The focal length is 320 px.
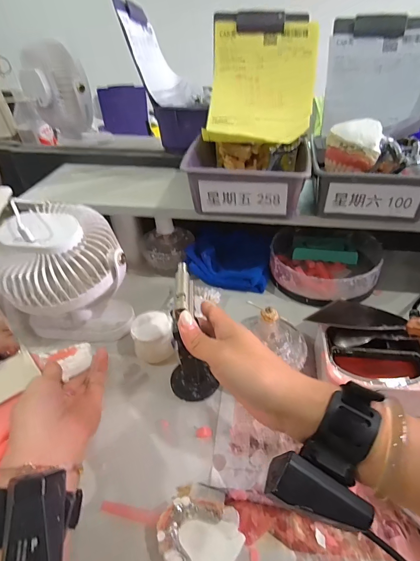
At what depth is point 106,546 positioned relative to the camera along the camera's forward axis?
27.5 centimetres

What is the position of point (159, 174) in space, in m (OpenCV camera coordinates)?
(-0.090, -0.194, 0.626)

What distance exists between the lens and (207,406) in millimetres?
371

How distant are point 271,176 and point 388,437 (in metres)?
0.309

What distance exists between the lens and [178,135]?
587 mm

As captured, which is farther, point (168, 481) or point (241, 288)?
point (241, 288)

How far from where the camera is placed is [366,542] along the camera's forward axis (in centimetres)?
25.8

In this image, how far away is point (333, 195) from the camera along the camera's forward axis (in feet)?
1.337

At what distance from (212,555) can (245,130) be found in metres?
0.490

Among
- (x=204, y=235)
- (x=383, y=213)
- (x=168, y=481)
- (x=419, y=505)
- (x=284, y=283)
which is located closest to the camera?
(x=419, y=505)

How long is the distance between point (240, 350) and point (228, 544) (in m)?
0.169

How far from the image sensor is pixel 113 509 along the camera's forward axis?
11.63 inches

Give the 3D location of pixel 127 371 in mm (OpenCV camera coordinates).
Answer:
(-104, 119, 419)

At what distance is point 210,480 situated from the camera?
1.010ft

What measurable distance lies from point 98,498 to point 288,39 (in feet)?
2.087

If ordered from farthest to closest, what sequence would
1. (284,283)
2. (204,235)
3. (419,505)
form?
(204,235) → (284,283) → (419,505)

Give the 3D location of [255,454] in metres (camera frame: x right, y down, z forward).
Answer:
(0.049, 0.185, 0.327)

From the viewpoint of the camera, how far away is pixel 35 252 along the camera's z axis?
376 mm

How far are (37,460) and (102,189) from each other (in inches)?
18.16

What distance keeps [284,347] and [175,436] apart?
15.5cm

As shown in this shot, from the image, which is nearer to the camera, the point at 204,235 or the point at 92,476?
the point at 92,476

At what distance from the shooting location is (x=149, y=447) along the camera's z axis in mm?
343

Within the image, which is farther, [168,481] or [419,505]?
[168,481]
